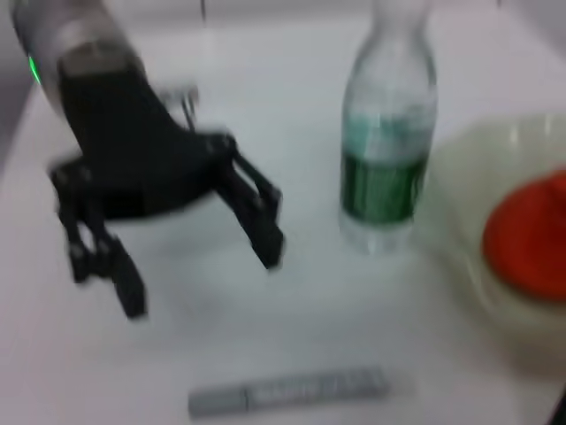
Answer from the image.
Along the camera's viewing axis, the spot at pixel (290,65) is 0.63 m out.
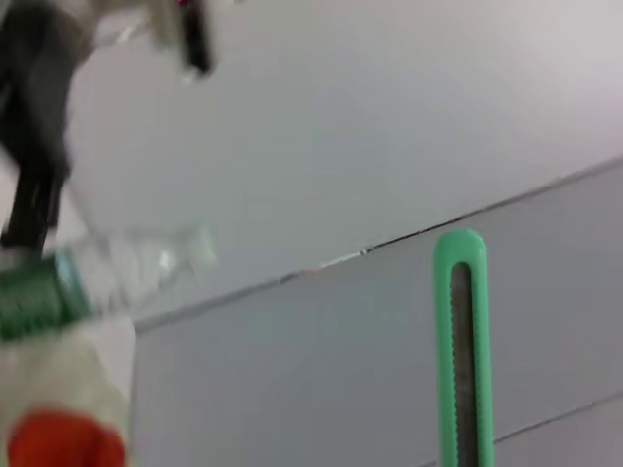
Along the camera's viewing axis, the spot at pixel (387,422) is 0.62 m out.
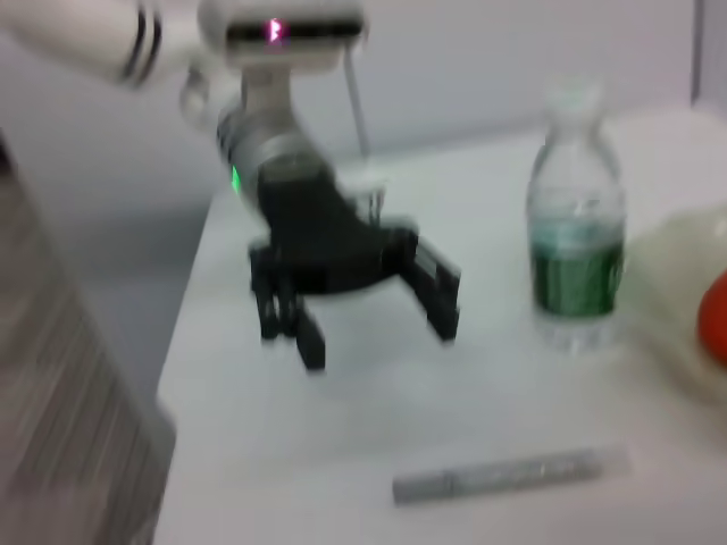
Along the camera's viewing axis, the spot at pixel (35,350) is 2.00 m out.
